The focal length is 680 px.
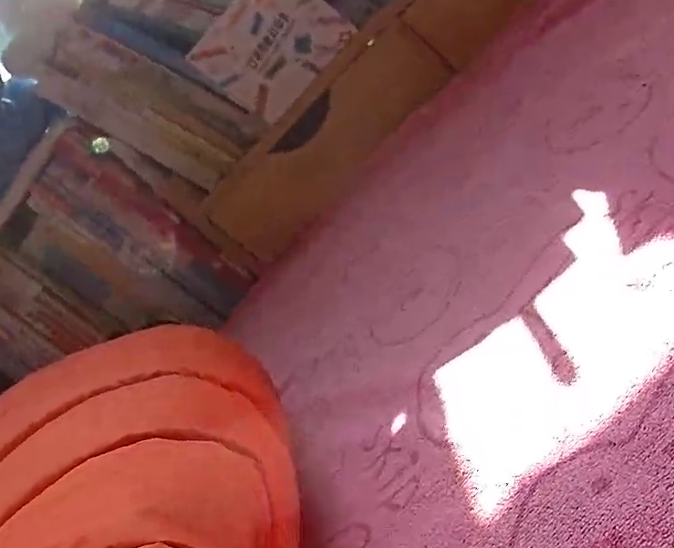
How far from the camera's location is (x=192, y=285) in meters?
0.631

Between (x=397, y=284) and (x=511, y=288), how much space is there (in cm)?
10.4

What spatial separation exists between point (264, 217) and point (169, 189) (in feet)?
0.309

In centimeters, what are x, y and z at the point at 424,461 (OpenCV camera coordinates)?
(3.1, 6.3, 22.7)

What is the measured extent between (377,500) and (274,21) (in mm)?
431

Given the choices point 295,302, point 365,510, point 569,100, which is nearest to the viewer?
point 365,510

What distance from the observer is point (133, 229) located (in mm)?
613

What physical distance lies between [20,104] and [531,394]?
573mm

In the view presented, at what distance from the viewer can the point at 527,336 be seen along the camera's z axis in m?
0.233

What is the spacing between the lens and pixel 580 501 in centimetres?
15.8

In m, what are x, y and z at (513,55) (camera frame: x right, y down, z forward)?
(0.134, -0.168, 0.486)

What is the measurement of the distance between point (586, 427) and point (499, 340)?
71mm

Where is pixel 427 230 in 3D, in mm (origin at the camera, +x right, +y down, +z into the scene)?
(51, -26, 384)

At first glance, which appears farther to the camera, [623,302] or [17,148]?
[17,148]

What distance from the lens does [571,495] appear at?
162mm

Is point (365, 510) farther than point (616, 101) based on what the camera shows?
No

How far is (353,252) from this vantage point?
1.511 feet

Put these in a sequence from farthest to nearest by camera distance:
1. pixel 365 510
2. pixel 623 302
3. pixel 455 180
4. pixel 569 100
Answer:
pixel 455 180, pixel 569 100, pixel 365 510, pixel 623 302

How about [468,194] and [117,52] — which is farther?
[117,52]

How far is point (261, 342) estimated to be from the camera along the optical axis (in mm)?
484

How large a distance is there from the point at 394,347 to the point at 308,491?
0.078 meters

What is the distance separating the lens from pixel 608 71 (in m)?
0.336

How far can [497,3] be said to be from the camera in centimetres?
54.0
